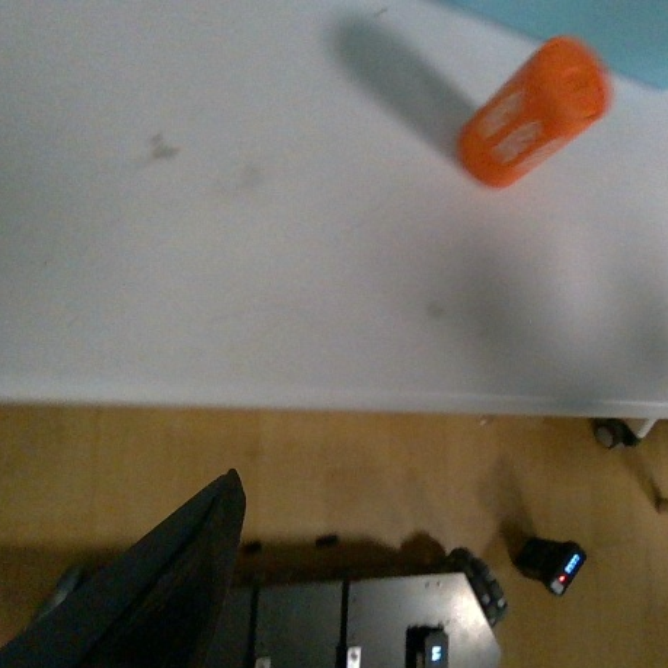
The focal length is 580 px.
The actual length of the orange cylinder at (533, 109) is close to 9 centimetres.
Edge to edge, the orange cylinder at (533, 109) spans 4 centimetres.
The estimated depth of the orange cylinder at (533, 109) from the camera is 28 centimetres.
